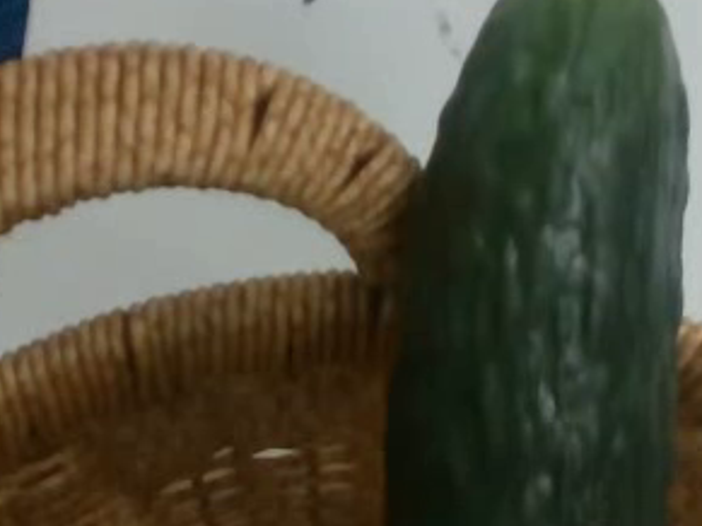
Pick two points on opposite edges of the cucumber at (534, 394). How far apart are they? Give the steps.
Physical size: about 3.7 cm
Edges: (390, 390), (674, 398)
Size in the image = sqrt((674 - 390)^2 + (398 - 390)^2) = 284 px
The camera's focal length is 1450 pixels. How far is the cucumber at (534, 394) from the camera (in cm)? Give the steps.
Distance = focal length * physical size / size in the image = 1450 * 3.7 / 284 = 18.9 cm
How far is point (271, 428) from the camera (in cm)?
26.6
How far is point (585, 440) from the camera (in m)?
0.182
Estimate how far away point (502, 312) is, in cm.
18.7
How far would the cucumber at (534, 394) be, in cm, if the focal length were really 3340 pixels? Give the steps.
Distance = focal length * physical size / size in the image = 3340 * 3.7 / 284 = 43.5 cm
